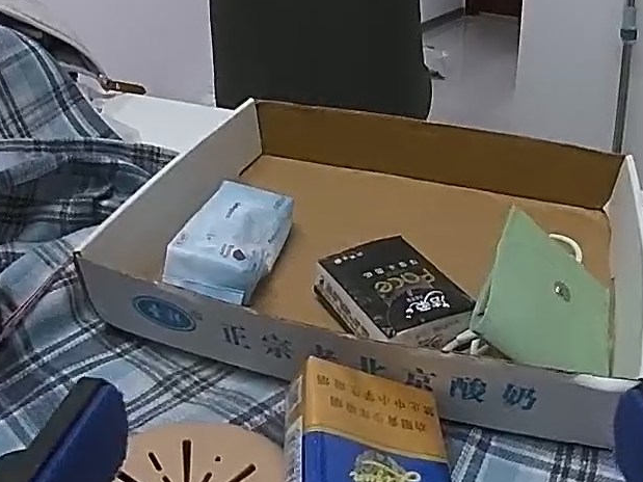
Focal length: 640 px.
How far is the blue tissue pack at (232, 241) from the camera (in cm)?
31.4
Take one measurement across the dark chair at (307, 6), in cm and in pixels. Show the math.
Real size ≈ 37.9 cm
Edges: (210, 10), (419, 3)
Size in pixels = √((419 − 210)² + (10 − 3)²) = 209 px
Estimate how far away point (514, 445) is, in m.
0.230
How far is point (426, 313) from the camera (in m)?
0.263
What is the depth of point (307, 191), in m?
0.386
